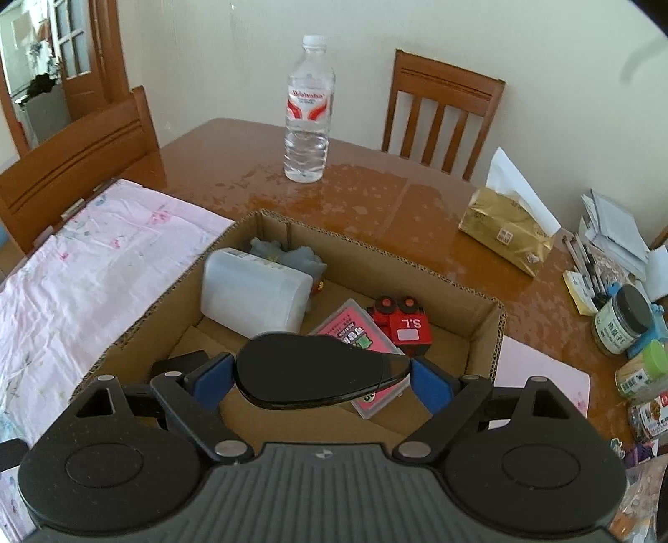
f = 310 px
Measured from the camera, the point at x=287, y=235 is 0.291 metres away.
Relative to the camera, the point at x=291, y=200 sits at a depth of 0.417 metres.
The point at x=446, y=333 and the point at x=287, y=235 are 0.180 metres apart.
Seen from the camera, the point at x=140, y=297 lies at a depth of 0.299 metres.
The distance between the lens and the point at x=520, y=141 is 0.856 metres.
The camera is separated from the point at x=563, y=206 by 0.922 metres.
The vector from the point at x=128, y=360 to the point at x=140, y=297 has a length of 0.119 metres.
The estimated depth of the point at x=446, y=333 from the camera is 0.282 metres.
